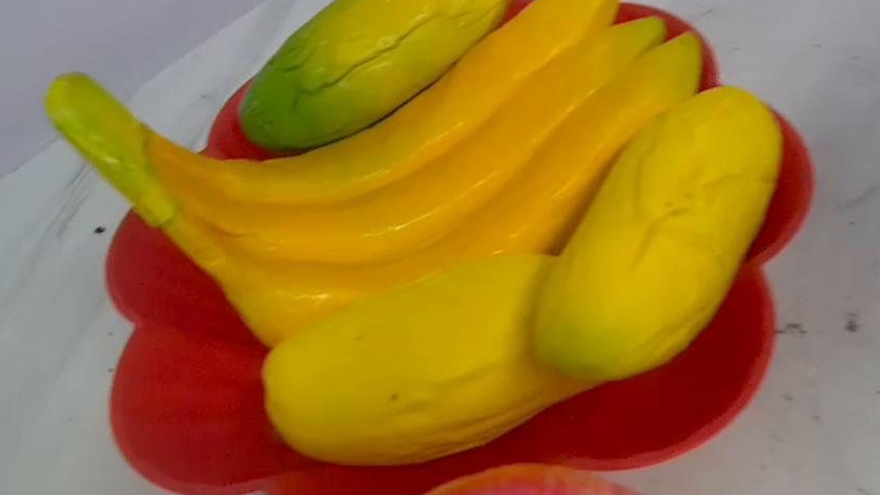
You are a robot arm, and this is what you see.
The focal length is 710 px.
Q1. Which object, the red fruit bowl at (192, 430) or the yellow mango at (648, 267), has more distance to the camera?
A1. The red fruit bowl.

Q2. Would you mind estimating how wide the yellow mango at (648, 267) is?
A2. 4.6 cm.

